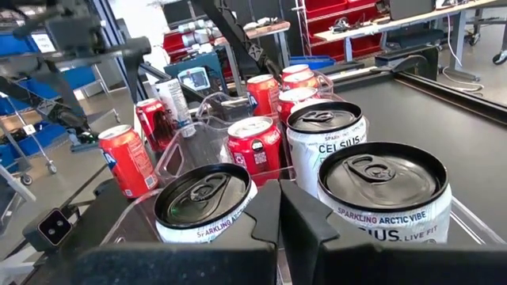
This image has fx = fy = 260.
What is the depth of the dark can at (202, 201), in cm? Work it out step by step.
True size ≈ 5.6 cm
Opposite edges: (160, 237), (244, 168)
Size in pixels = √((244 - 160)² + (237 - 168)²) = 109 px
Distance = focal length × true size / size in pixels = 260 × 5.6 / 109 = 13.4 cm
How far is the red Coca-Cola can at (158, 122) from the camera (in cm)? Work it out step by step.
True size ≈ 6.5 cm
Opposite edges: (143, 129), (168, 118)
Size in pixels = √((168 - 143)² + (129 - 118)²) = 27 px
Distance = focal length × true size / size in pixels = 260 × 6.5 / 27 = 62.6 cm
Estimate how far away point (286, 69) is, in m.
0.48
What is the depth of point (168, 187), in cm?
14.6
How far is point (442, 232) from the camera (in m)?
0.10
